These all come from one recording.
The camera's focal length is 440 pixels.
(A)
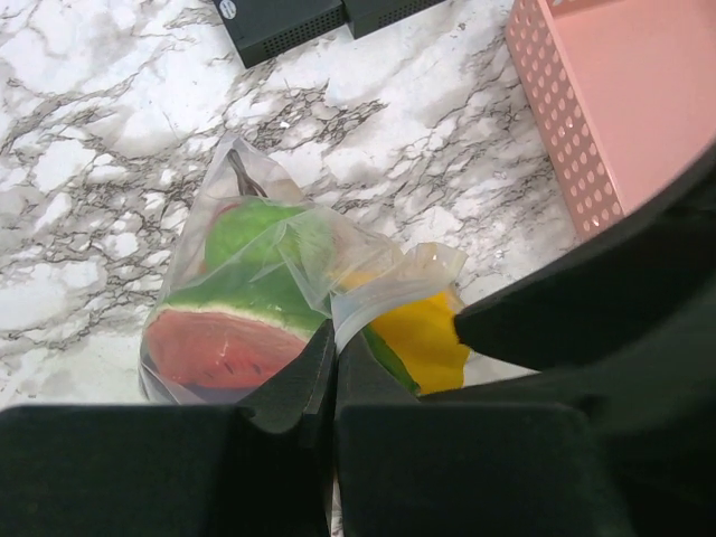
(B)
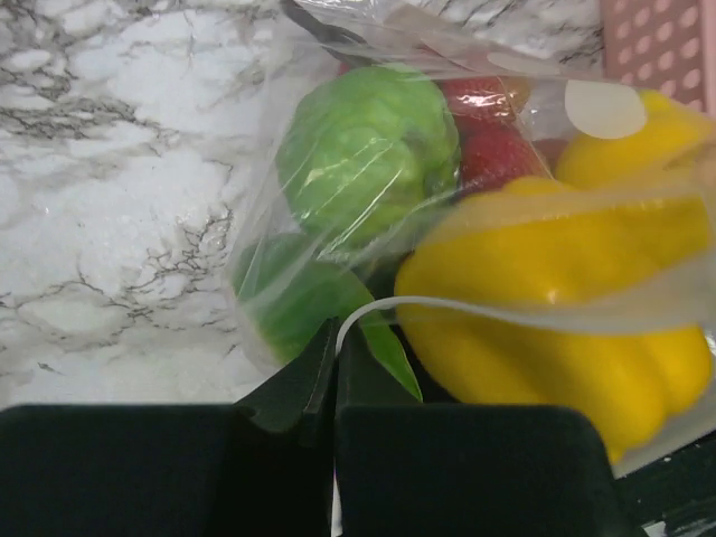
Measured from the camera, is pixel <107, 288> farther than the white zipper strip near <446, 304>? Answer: Yes.
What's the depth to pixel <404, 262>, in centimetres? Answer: Approx. 14.5 centimeters.
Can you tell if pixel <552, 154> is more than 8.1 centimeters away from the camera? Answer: Yes.
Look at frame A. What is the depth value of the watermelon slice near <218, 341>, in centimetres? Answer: Approx. 17.5 centimeters.
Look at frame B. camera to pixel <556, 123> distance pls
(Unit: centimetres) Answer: Approx. 15.0 centimeters.
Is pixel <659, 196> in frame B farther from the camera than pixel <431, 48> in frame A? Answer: No.
